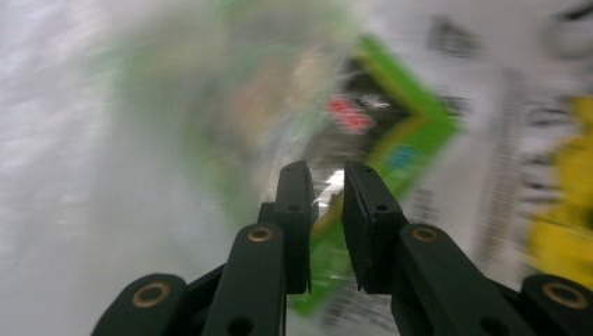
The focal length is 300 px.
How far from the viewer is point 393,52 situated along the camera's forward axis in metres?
0.16

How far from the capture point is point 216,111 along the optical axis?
14.4cm

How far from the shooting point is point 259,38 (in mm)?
157

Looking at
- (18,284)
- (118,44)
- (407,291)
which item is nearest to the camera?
(407,291)

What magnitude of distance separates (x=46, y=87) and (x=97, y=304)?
102 millimetres

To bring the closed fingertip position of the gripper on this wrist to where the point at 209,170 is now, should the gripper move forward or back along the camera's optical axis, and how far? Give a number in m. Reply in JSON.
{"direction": "forward", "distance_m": 0.024}

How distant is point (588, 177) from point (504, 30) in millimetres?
94

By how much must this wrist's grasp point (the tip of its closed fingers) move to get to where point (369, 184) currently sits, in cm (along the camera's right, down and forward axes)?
(1.1, -0.3, -2.8)

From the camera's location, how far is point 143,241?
12.6cm

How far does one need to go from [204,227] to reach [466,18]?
0.606 ft

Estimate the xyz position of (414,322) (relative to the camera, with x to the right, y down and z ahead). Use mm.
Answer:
(24, 32, 62)

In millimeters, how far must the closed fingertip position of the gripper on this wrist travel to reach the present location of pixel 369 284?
45

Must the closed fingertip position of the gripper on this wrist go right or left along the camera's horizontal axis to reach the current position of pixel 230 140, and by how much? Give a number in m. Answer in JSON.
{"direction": "left", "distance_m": 0.041}

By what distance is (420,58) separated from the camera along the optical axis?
0.542 ft

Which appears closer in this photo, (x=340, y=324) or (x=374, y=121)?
(x=340, y=324)

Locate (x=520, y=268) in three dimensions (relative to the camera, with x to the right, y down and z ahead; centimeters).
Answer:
(10.5, 4.7, 14.1)

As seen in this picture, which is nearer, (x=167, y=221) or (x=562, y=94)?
(x=167, y=221)

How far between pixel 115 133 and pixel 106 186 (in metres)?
0.03

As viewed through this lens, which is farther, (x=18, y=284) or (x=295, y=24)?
(x=295, y=24)

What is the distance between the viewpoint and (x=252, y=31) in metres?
0.16

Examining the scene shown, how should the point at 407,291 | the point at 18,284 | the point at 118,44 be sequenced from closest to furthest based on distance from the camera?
the point at 407,291
the point at 18,284
the point at 118,44

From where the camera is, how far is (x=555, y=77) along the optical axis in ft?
0.57

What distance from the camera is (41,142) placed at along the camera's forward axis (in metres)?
0.13

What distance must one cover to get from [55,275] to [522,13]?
0.908ft

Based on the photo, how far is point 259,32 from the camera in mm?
157

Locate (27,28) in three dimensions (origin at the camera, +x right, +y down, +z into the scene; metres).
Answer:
(-0.133, -0.069, 0.149)

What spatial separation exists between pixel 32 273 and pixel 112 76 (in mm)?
91
